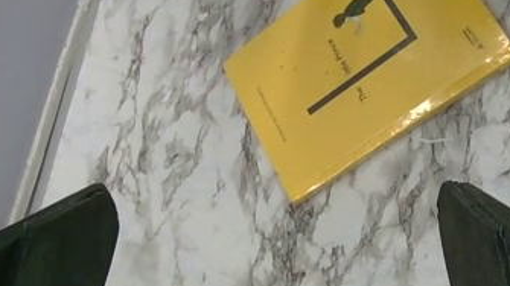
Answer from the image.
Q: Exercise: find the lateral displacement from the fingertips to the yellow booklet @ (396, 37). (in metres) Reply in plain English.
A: With respect to the gripper tips, the lateral displacement of the yellow booklet @ (396, 37) is 0.082 m right.
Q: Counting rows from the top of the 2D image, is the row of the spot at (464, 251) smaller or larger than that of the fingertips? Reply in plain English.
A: The row number is larger for the spot at (464, 251).
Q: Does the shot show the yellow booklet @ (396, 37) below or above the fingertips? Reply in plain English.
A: The yellow booklet @ (396, 37) appears above the fingertips in the shot.
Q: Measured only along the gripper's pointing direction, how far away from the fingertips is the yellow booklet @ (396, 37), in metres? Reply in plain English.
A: The forward distance from the fingertips along the gripper's axis to the yellow booklet @ (396, 37) is 0.275 m.
